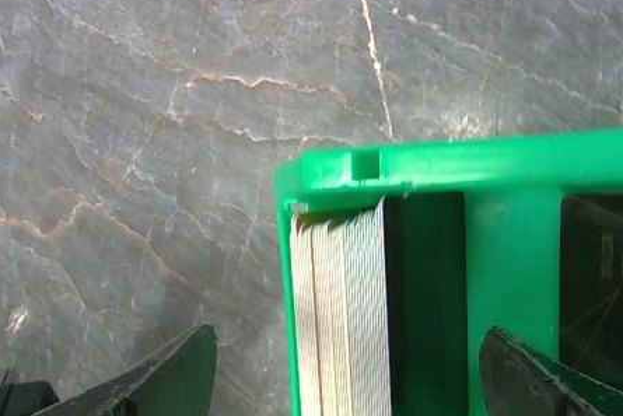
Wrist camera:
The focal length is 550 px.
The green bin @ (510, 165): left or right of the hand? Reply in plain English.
Going by the photo, right.

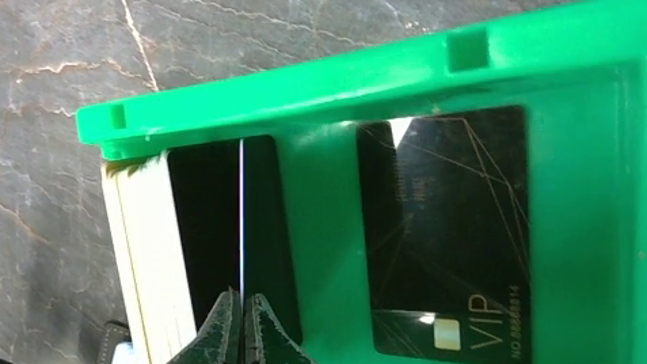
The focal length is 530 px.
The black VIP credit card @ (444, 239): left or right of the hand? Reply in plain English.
Going by the photo, right.

